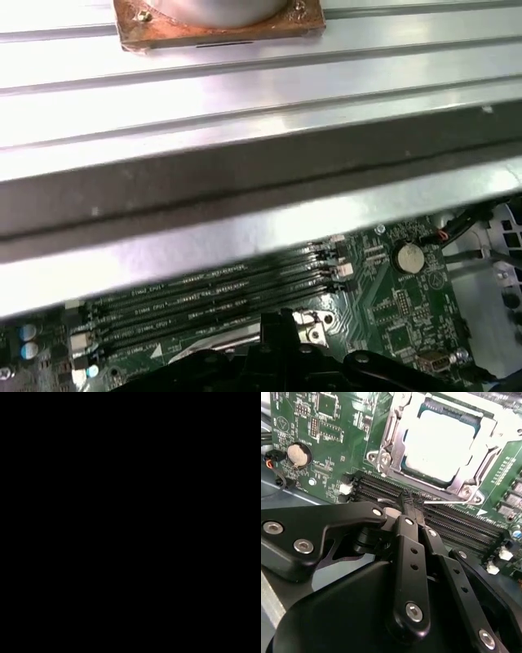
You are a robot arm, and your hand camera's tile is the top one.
**What's the depth to the case wall at [244, 189]?**
It's 5.1 cm away.

**What's the depth to the spot at pixel [224, 245]?**
It's 5.0 cm away.

**What's the depth to the spot at pixel [93, 54]?**
It's 22.2 cm away.

**What's the depth to the spot at pixel [352, 329]?**
It's 20.5 cm away.

**What's the depth to the spot at pixel [371, 232]?**
It's 22.0 cm away.

**What's the depth to the spot at pixel [209, 245]?**
It's 5.0 cm away.

